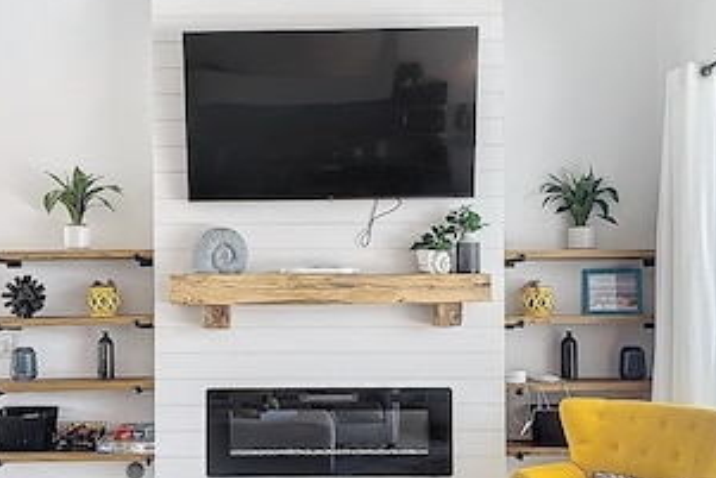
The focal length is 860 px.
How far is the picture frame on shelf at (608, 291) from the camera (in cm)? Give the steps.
Edge pixels: (581, 291), (644, 291)
True span: about 33.5 cm
Apparent span = 644 - 581 = 63 px
Distance = focal length * true span / apparent span = 860 * 33.5 / 63 = 457.3 cm
